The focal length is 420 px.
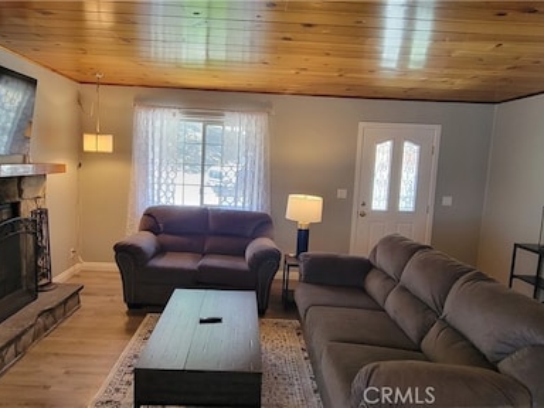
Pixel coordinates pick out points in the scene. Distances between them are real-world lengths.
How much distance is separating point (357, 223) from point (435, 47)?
2.73 m

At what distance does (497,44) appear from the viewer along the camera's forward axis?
2.74 m

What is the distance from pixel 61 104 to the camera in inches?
172

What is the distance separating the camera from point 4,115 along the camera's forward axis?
3054 mm

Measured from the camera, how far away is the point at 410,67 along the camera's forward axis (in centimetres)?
342

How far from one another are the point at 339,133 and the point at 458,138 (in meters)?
1.47

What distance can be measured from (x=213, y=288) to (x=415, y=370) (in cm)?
243

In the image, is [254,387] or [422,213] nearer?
[254,387]

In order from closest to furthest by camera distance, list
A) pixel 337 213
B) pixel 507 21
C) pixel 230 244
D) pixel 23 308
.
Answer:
pixel 507 21 < pixel 23 308 < pixel 230 244 < pixel 337 213

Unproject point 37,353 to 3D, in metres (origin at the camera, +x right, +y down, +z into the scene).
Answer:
(-1.67, 1.06, 2.91)

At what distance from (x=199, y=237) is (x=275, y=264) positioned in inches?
42.7

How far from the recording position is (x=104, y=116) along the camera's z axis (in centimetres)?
485

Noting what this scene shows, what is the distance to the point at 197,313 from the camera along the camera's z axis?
2685 millimetres

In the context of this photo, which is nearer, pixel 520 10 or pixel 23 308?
pixel 520 10

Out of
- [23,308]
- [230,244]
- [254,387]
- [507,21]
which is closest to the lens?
[254,387]

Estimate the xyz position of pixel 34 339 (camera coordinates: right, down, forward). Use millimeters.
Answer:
(-1768, 1007, 3044)

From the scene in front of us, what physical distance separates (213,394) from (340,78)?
9.94 feet

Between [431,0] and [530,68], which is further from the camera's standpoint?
[530,68]

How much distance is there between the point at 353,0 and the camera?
2.09m

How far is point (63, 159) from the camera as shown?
14.7ft

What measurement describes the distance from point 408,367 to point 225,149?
3.71 m

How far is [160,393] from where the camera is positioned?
6.39 feet

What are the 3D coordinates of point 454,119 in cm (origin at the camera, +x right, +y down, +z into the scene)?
(220, -102, 519)
